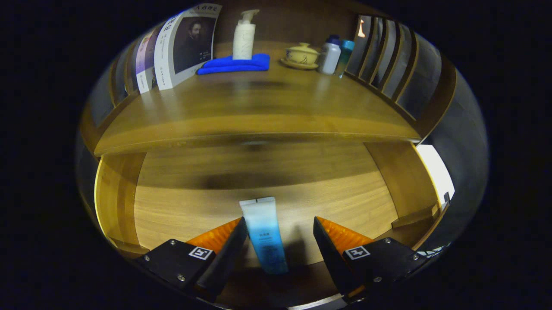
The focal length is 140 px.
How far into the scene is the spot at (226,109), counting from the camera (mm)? Estimated at 114 millimetres.
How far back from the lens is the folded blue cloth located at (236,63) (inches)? Estimated at 7.4 inches.
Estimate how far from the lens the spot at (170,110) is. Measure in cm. 10.9 centimetres.
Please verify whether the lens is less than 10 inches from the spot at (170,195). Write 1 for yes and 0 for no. 1
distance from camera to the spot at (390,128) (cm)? It's 13.9 centimetres away.
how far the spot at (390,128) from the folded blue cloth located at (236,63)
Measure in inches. About 10.9 inches, straight-line.
